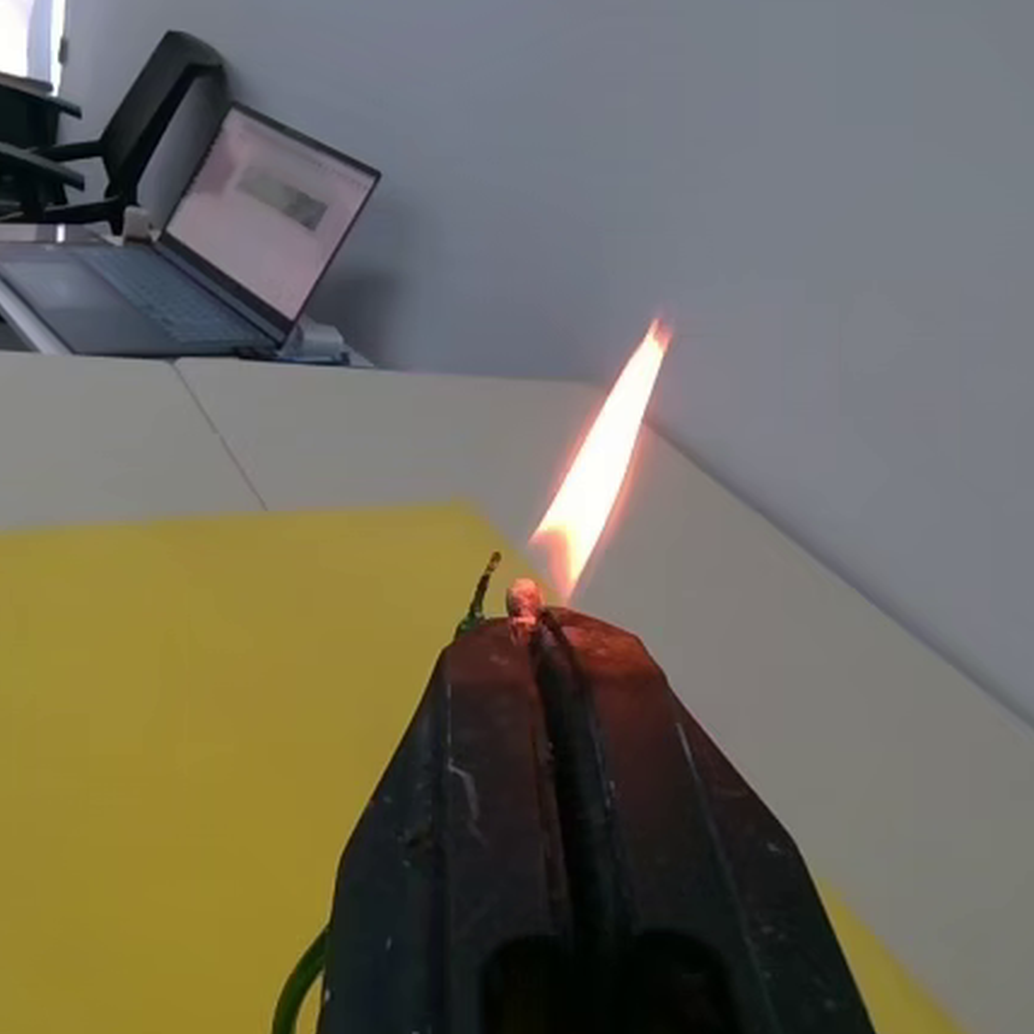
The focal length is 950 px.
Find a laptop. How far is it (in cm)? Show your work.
Pixel: (271, 206)
Edge pixels: (59, 335), (368, 167)
Size in pixels = √((368 - 59)² + (335 - 167)²) = 352 px
True size ≈ 37.9 cm
Depth = focal length · true size / size in pixels = 950 · 37.9 / 352 = 102.3 cm
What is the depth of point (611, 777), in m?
0.07
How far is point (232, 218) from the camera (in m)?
1.14
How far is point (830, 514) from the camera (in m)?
0.66
